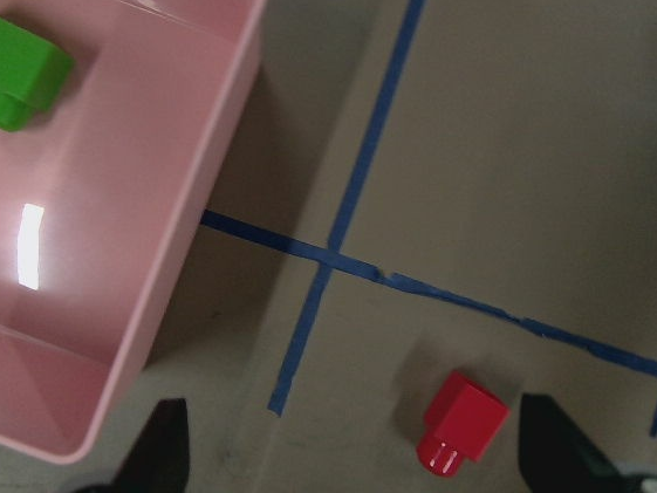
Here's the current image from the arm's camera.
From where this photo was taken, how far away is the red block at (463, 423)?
12.5 inches
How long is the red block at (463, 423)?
2.3 inches
